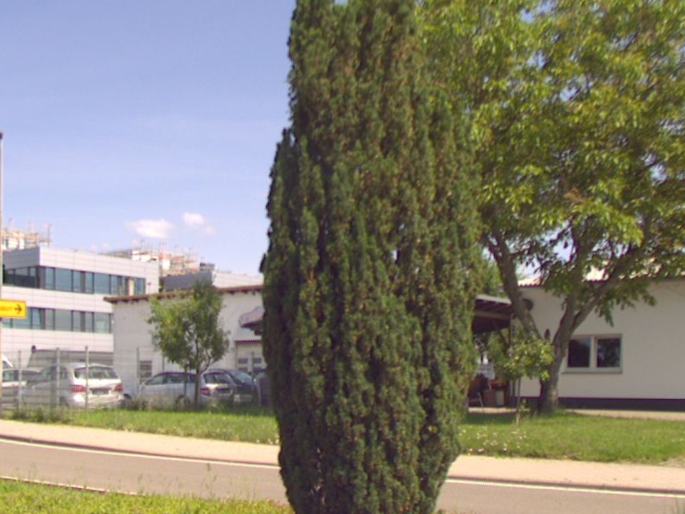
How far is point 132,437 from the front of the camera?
783 inches

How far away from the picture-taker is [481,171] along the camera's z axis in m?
6.39

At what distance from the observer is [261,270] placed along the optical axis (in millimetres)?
6401

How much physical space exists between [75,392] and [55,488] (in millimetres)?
13369

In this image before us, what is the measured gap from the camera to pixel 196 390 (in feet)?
88.7

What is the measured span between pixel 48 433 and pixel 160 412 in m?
4.39

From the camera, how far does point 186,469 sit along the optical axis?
14354mm

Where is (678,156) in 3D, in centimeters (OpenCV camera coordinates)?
(638, -182, 1908)

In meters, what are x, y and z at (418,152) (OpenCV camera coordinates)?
(0.44, -0.61, 5.86)

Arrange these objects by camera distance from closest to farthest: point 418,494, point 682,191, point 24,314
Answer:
1. point 418,494
2. point 682,191
3. point 24,314

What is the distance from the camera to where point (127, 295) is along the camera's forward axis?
56913mm

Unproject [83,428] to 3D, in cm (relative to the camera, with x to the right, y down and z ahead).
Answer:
(-642, 410, 2210)

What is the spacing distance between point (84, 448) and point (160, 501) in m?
7.76

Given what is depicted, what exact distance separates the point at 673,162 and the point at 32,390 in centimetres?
1656

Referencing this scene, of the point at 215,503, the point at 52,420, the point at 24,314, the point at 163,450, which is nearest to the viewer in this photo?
the point at 215,503

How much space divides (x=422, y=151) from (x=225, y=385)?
23.0 metres

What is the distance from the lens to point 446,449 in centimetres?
583

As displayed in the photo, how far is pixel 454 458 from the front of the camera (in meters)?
5.86

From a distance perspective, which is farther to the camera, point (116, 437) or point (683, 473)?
point (116, 437)

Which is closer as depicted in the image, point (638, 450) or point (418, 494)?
point (418, 494)

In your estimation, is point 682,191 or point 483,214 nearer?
point 483,214

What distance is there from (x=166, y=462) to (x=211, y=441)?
291 centimetres

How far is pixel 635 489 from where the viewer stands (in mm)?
11446
